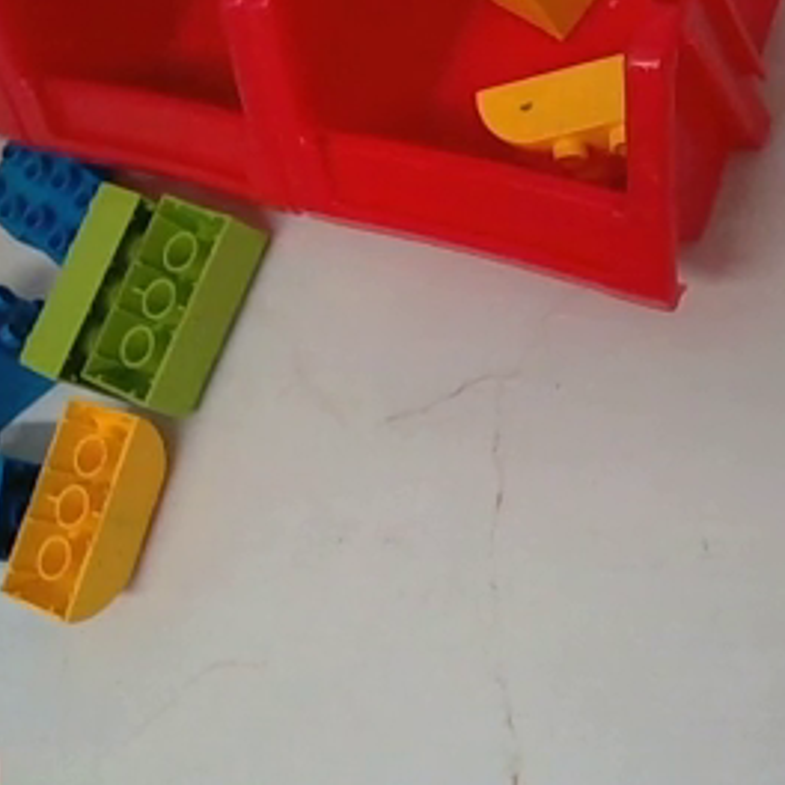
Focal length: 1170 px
<question>Would turning the camera left swing it away from or toward the yellow-orange brick at pixel <87, 509>?</question>
<answer>toward</answer>
<question>To push the yellow-orange brick at pixel <87, 509> off the farther of the photo's left and right edges, which side of it do I poke, left or right?</question>
<answer>left</answer>
<question>Taking x to grow rightward, would the offset dx = x_object - x_centre for the green brick at pixel <147, 295> be positive or negative?</question>
<answer>negative</answer>
